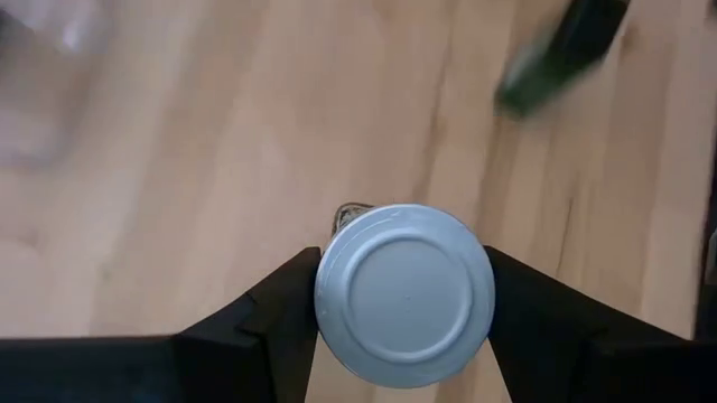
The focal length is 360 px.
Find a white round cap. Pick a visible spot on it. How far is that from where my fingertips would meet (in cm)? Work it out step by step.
Where the fingertips would meet: at (395, 268), depth: about 11.0 cm
White round cap: at (404, 292), depth: about 8.7 cm
Ahead = object depth - fingertip depth = 8.7 - 11.0 = -2.3 cm
Right of the fingertips: about 0.0 cm
Down from the fingertips: about 0.2 cm
Total distance = sqrt(ahead^2 + right^2 + down^2) = sqrt((-2.3)^2 + 0.0^2 + 0.2^2) = 2.3 cm
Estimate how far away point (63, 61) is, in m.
0.252
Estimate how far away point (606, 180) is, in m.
0.283
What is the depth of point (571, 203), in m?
0.277
